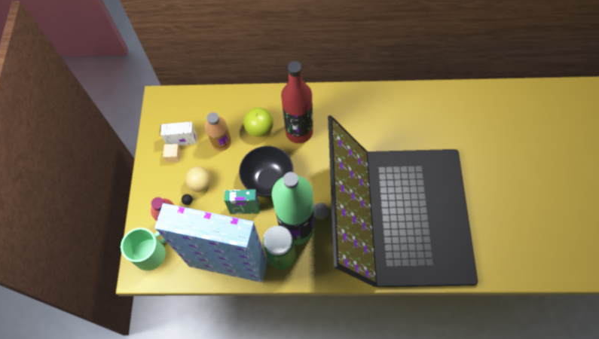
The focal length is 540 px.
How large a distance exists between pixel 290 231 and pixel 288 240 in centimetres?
4.7

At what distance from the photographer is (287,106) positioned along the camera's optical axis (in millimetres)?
1307

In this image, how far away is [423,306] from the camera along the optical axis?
6.397ft

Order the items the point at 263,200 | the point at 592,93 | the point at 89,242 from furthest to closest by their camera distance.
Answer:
the point at 89,242
the point at 592,93
the point at 263,200

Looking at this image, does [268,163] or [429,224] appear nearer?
[429,224]

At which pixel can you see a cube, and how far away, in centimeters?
(172,153), 143.1 centimeters

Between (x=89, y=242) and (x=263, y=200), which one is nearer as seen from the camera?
(x=263, y=200)

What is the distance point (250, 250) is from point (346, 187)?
11.65 inches

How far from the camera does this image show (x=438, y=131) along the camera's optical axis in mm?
1469

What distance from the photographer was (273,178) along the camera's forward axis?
142.4cm

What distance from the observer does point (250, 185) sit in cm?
140.5

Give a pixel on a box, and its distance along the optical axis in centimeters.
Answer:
(242, 201), 130.9 centimeters

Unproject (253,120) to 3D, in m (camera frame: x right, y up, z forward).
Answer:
(-0.121, 0.129, 1.421)

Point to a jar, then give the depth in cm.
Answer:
(279, 247), 121.0 cm

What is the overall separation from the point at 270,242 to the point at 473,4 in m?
0.815

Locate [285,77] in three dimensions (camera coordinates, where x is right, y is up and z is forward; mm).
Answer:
(-43, 291, 1725)

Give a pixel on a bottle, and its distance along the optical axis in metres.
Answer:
(218, 132), 1.380 metres

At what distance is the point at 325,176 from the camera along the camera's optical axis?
1.426 metres

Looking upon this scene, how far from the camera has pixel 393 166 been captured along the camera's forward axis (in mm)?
1418

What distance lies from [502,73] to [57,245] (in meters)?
1.397

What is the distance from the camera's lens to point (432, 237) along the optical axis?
133.5cm
